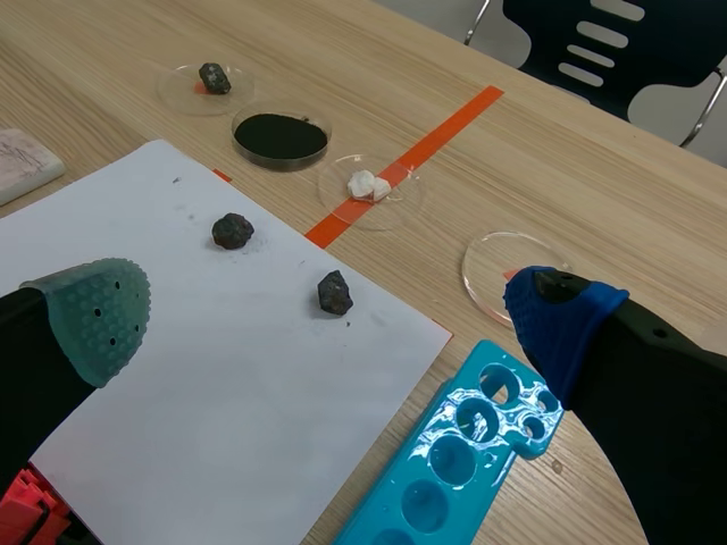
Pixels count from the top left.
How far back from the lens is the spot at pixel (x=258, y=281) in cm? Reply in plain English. The depth of the spot at pixel (x=258, y=281) is 31.2 cm.
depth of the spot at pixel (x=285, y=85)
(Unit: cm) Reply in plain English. In camera coordinates, the spot at pixel (x=285, y=85) has a depth of 45.8 cm.
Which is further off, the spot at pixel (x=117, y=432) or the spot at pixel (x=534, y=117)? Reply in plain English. Of the spot at pixel (x=117, y=432) and the spot at pixel (x=534, y=117), the more distant from the viewpoint is the spot at pixel (x=534, y=117).
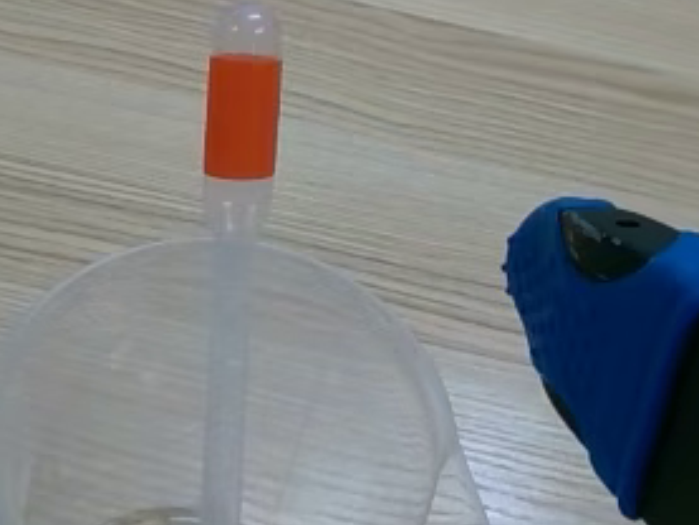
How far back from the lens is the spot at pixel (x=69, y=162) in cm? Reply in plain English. The depth of the spot at pixel (x=69, y=162) is 31.0 cm.
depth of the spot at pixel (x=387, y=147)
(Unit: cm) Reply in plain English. In camera coordinates, the spot at pixel (x=387, y=147) has a depth of 34.6 cm.
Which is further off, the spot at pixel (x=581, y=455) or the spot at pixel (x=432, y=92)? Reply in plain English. Of the spot at pixel (x=581, y=455) and the spot at pixel (x=432, y=92), the more distant from the viewpoint is the spot at pixel (x=432, y=92).
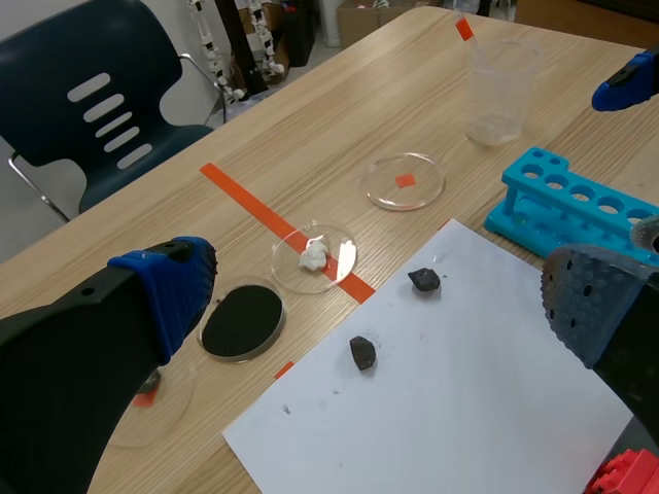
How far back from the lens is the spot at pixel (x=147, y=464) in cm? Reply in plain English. The depth of the spot at pixel (x=147, y=464) is 31.9 cm.
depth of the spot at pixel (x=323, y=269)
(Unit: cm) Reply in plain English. In camera coordinates, the spot at pixel (x=323, y=269) has a depth of 41.1 cm.
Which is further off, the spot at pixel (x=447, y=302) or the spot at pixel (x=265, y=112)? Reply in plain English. Of the spot at pixel (x=447, y=302) and the spot at pixel (x=265, y=112), the more distant from the viewpoint is the spot at pixel (x=265, y=112).
